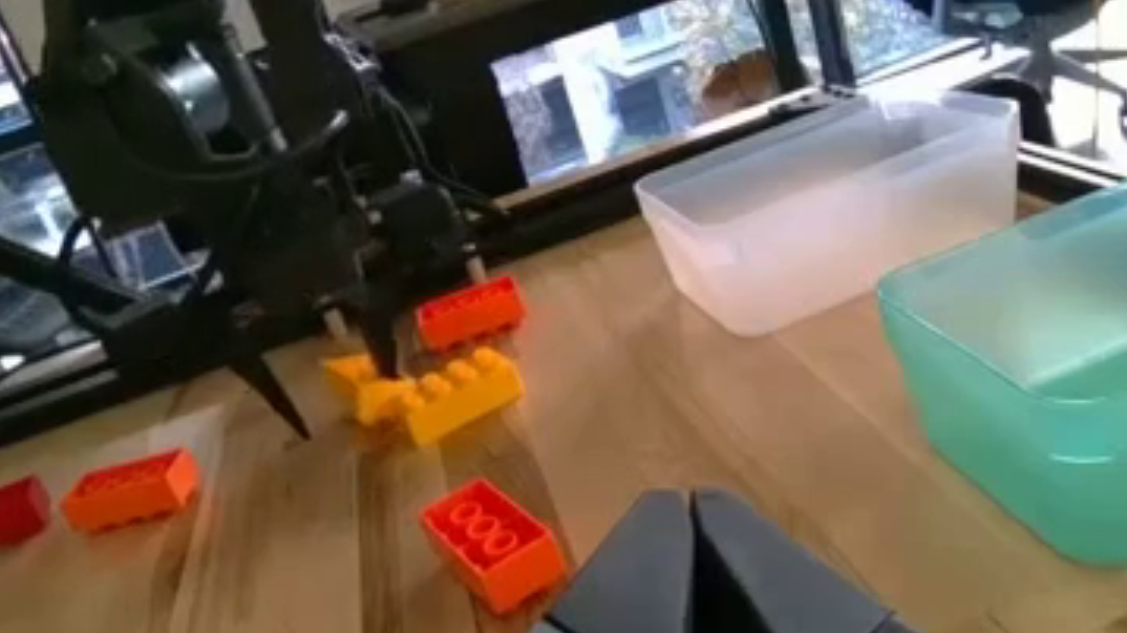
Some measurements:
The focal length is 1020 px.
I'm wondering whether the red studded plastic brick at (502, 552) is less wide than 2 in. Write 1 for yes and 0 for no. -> 1
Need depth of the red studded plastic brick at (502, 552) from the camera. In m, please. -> 0.384 m, roughly.
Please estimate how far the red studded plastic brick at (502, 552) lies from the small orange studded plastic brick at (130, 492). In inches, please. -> The distance is about 10.3 in.
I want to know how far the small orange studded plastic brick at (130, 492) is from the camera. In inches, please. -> Roughly 21.1 in.
